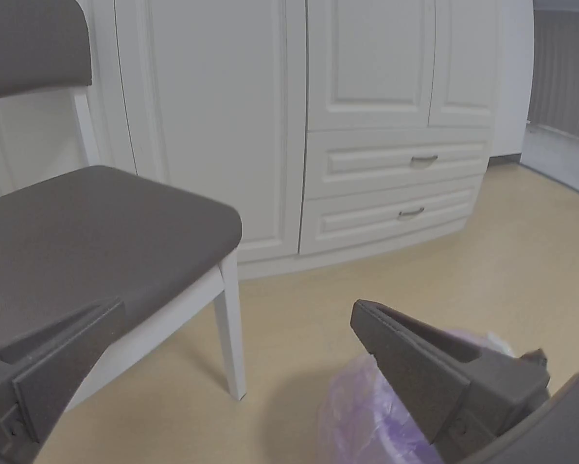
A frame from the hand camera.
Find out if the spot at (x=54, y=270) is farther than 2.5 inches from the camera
Yep
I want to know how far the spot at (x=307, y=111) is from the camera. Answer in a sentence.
The spot at (x=307, y=111) appears at a camera distance of 0.535 metres.
